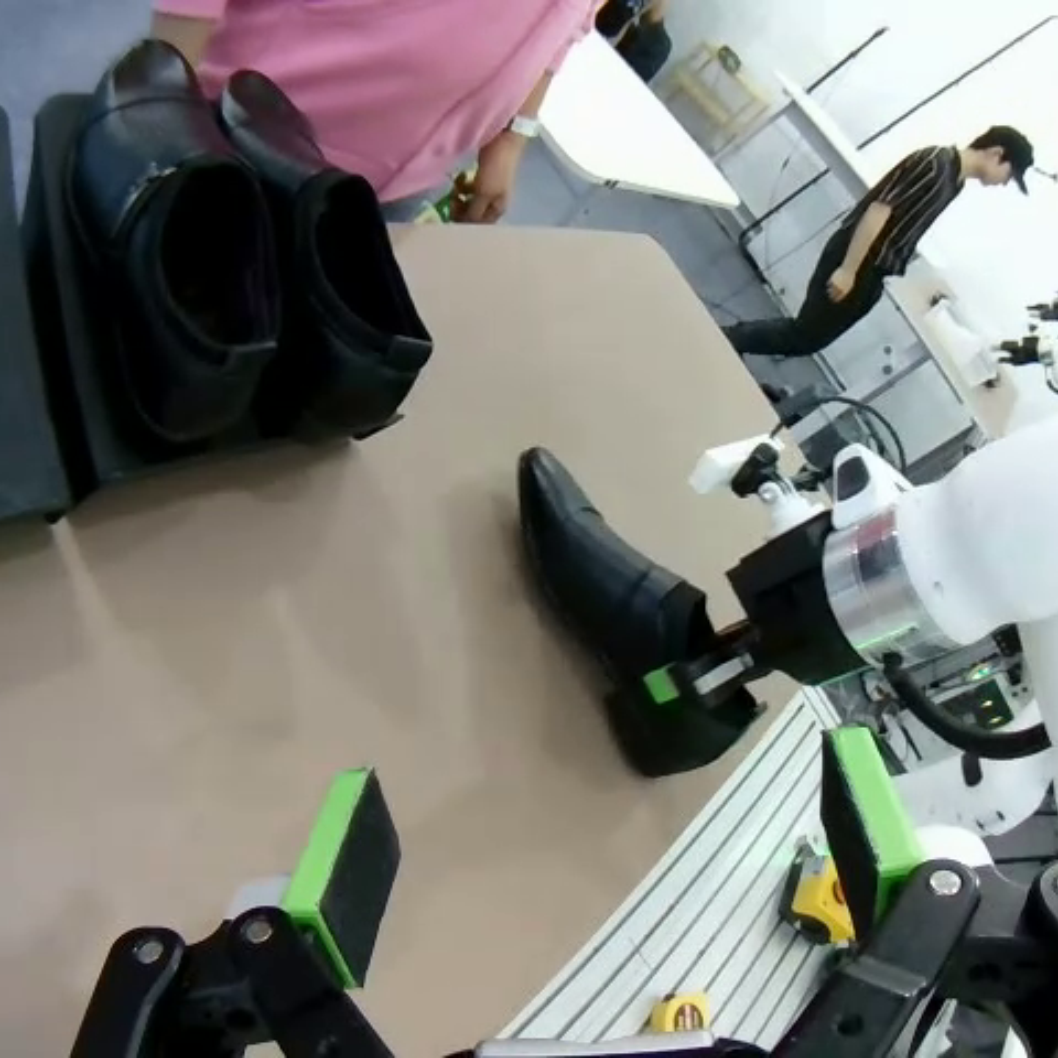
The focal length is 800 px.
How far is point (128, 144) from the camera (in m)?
0.339
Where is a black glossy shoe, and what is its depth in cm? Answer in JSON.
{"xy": [631, 611], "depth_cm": 55.7}
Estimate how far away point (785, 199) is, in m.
4.281
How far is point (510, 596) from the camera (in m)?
0.598
